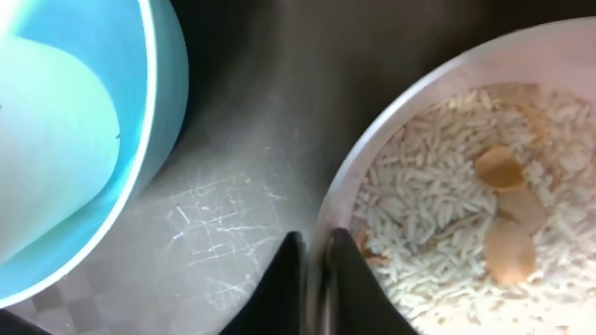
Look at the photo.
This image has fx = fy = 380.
Operator: Please report the distance between the fingertips and the white bowl at <521, 45>.
Robot: 3.2 inches
